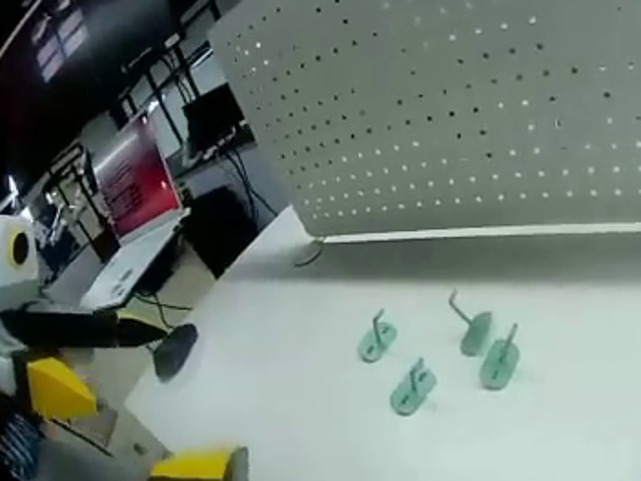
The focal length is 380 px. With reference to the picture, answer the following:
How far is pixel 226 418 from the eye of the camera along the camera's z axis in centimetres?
39.5

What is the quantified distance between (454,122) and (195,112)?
3.04 m

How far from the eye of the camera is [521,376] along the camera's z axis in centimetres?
25.3

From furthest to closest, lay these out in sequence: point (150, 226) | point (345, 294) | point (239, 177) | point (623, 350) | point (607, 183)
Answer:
1. point (239, 177)
2. point (150, 226)
3. point (345, 294)
4. point (607, 183)
5. point (623, 350)

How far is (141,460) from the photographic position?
142.0 cm

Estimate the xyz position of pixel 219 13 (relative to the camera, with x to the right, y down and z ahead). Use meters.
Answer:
(-1.491, -2.810, 4.187)

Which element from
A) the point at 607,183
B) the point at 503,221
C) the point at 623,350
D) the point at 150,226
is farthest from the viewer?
the point at 150,226

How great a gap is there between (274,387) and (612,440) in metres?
0.33

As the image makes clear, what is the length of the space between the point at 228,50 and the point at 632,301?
55.1cm

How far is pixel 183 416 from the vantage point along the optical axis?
17.27 inches

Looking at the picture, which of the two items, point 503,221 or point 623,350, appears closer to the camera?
point 623,350

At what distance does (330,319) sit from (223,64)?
0.38m

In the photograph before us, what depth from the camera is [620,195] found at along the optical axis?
29.0cm

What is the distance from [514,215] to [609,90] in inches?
7.03

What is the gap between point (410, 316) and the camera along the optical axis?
0.38 metres

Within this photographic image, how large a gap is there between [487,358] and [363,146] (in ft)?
0.92

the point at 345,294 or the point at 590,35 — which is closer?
the point at 590,35

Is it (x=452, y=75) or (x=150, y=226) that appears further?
(x=150, y=226)

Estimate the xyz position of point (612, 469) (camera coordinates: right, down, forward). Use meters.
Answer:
(0.171, 0.144, 0.155)

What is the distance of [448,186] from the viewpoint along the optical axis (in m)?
0.41

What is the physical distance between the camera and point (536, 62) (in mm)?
273

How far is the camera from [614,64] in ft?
0.75

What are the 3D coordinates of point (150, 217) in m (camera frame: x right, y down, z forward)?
(-0.414, -0.059, 0.859)
